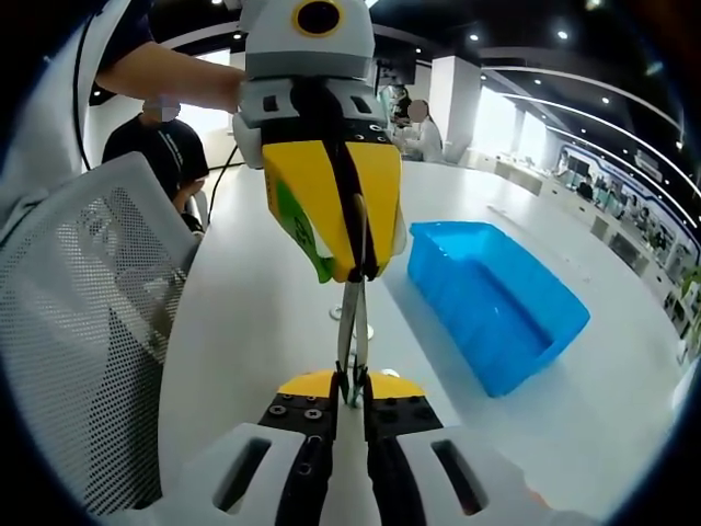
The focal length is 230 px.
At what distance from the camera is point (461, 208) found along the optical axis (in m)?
0.425

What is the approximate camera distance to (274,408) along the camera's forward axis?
2.67 inches

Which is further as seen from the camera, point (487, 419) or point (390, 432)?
point (487, 419)

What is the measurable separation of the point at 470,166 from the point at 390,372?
12.212 ft

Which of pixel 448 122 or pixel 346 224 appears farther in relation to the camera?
pixel 448 122

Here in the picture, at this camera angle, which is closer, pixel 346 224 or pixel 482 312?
pixel 346 224

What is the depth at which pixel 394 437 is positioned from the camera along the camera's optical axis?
0.056 m

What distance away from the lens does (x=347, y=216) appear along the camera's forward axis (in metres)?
0.068

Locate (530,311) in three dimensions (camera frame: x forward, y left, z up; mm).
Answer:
(185, -185, -45)

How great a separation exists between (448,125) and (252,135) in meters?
4.207

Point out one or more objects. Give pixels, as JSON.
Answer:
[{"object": "tweezers", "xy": [352, 330]}]

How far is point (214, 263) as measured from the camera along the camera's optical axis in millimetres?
226

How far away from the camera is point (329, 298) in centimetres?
19.9

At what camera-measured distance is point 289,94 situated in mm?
90

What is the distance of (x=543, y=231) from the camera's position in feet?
1.322

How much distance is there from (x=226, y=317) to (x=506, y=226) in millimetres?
486

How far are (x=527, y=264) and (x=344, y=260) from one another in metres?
0.227

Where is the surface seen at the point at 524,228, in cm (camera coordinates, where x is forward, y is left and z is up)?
(39.3, -36.9, 8.5)
